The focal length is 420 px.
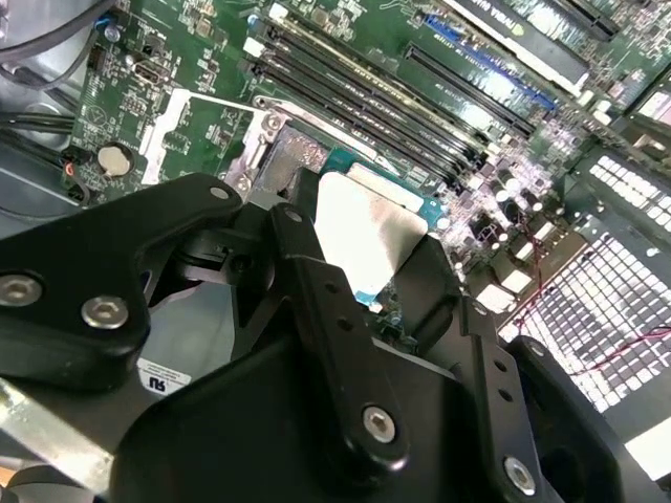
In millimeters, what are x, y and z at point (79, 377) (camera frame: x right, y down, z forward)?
(-37, 19, 60)

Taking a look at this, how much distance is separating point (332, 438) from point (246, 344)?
0.043m

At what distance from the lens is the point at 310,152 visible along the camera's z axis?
25.9 centimetres

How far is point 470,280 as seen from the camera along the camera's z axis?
30.3 centimetres

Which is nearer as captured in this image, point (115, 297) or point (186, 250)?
point (115, 297)

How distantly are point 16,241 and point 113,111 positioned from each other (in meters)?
0.218

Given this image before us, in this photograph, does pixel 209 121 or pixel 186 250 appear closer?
pixel 186 250

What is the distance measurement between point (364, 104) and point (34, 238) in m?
0.205

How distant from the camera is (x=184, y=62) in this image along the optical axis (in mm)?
236

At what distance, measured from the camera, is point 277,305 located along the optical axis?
9.2 cm

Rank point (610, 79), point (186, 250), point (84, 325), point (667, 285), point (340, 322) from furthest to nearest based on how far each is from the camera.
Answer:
point (610, 79) > point (667, 285) > point (186, 250) > point (340, 322) > point (84, 325)

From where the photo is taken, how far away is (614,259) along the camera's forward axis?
0.758ft

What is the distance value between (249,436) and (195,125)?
9.11 inches

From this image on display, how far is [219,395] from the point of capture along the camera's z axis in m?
0.065

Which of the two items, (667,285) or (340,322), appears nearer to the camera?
(340,322)

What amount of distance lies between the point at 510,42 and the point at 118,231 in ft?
0.526

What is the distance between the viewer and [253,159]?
0.258m

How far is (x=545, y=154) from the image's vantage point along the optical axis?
0.260 metres

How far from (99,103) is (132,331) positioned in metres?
0.239

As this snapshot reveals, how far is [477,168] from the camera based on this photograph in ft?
0.821

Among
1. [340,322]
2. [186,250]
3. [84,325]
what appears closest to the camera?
[84,325]

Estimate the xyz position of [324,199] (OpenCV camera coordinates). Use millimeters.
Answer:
(-3, -17, 145)

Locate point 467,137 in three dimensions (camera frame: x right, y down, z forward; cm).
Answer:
(8.1, -6.7, 25.2)
